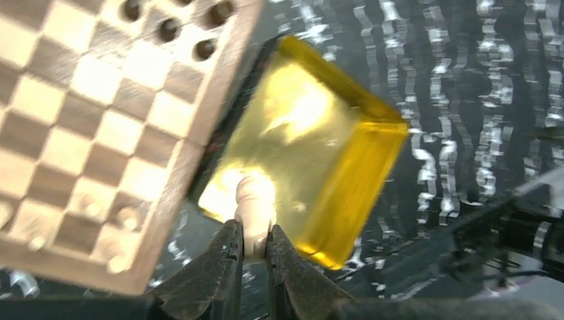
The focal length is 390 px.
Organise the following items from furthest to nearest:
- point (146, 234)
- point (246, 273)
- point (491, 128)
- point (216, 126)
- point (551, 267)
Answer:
1. point (491, 128)
2. point (551, 267)
3. point (246, 273)
4. point (216, 126)
5. point (146, 234)

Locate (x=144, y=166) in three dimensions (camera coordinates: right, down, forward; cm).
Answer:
(-11.4, 0.6, 31.7)

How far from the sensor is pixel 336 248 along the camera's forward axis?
1.324ft

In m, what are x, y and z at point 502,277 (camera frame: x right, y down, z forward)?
(0.329, 0.176, 0.586)

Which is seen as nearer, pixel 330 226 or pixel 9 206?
pixel 9 206

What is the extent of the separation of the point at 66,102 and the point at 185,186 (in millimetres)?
114

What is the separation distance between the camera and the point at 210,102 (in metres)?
0.336

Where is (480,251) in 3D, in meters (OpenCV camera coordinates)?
(0.276, 0.128, 0.549)

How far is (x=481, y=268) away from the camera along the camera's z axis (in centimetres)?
55.9

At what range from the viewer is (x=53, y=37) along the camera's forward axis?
277mm

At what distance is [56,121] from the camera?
0.284 metres

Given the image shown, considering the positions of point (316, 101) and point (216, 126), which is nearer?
point (216, 126)

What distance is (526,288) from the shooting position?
62.3 centimetres

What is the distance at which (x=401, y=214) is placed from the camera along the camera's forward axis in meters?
0.488

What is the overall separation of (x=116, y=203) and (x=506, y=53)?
0.516 m

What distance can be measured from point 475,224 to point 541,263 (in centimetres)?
8.9

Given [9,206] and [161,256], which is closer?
[9,206]

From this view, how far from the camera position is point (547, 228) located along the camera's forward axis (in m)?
0.510

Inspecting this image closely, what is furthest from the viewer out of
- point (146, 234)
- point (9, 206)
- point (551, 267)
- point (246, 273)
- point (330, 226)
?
point (551, 267)

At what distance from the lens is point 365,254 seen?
0.470 meters

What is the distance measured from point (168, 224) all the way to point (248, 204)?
205 mm

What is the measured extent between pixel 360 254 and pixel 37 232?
34.1 cm

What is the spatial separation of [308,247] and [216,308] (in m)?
0.359
